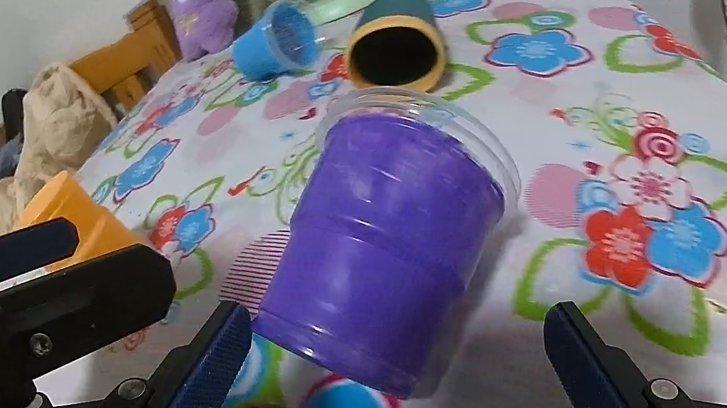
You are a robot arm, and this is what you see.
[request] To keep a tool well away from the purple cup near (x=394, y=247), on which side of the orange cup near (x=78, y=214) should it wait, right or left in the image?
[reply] left
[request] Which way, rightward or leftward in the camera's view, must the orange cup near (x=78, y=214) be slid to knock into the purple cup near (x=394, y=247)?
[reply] rightward
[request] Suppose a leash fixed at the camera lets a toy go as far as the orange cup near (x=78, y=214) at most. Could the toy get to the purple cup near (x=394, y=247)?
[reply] yes
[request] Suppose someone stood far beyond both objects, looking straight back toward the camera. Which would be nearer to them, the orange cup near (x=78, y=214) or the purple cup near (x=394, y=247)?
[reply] the orange cup
